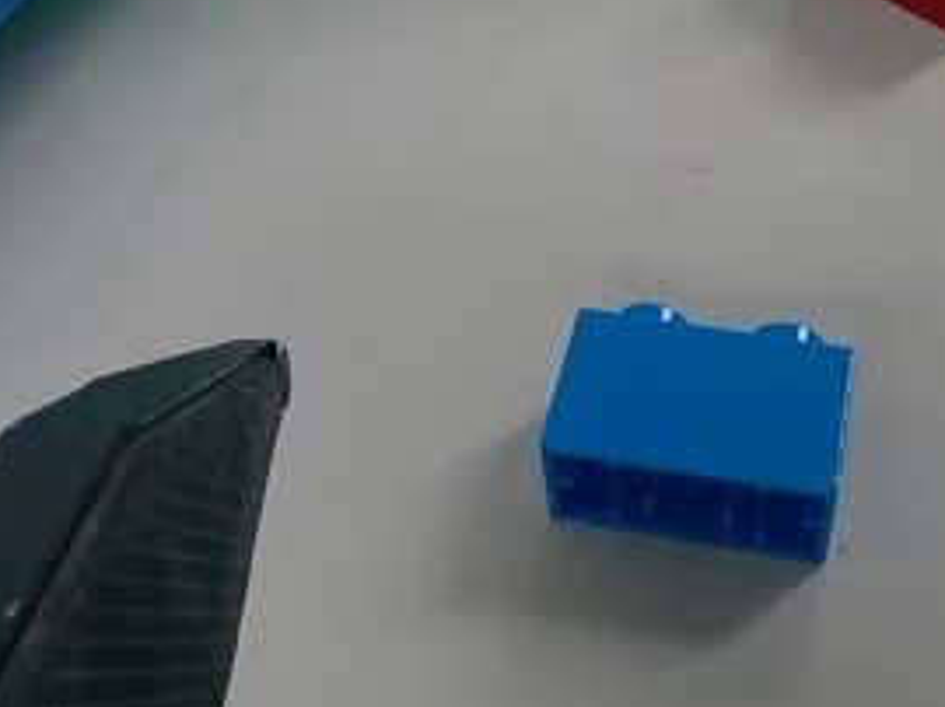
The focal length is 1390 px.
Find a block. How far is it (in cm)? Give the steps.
Position in the image: (694, 432)
Endpoints: (554, 402), (844, 451)
Apparent size = sqrt((844 - 554)**2 + (451 - 402)**2) = 294 px
Physical size ~ 3.1 cm
Distance = focal length * physical size / apparent size = 1390 * 3.1 / 294 = 14.7 cm
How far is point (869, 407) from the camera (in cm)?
16.7
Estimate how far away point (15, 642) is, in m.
0.06
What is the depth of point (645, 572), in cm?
15.5
